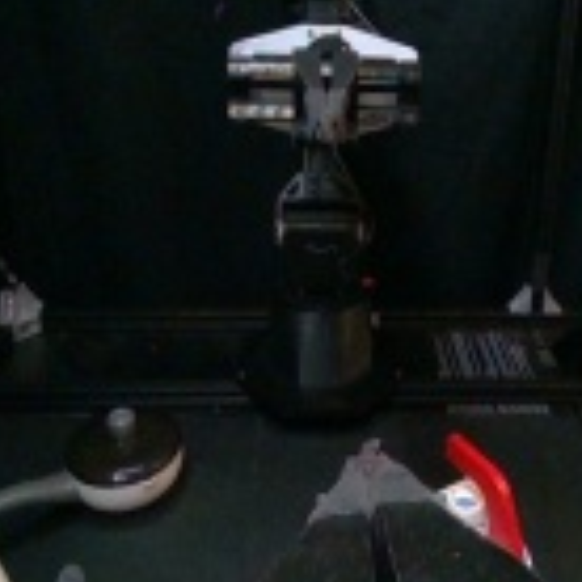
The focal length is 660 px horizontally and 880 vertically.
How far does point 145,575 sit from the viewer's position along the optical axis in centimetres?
57.1

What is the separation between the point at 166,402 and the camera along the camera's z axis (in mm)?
775

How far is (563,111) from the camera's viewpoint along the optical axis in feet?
2.67

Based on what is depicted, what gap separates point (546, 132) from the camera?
2.731 feet

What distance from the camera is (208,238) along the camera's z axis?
36.83 inches

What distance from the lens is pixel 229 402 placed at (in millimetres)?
768

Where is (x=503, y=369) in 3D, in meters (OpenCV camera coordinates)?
(0.268, 0.073, 0.808)

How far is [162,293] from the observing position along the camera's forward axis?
0.96 meters

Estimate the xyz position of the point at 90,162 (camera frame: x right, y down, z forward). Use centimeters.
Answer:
(-25.9, -12.4, 91.1)

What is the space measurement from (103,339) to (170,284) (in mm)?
112

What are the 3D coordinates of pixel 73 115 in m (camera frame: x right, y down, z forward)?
(-0.274, -0.165, 0.895)

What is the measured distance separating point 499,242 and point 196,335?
1.383 ft

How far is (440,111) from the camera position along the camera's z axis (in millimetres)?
843

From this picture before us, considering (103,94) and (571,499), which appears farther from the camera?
(103,94)

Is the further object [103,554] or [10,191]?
[10,191]

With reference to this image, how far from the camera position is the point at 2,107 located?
883 mm

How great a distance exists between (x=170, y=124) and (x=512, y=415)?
511 mm

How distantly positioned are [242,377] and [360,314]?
15.2 centimetres

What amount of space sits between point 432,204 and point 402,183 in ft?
0.15

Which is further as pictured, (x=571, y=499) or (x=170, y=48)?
(x=170, y=48)

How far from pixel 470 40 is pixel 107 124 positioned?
0.47m
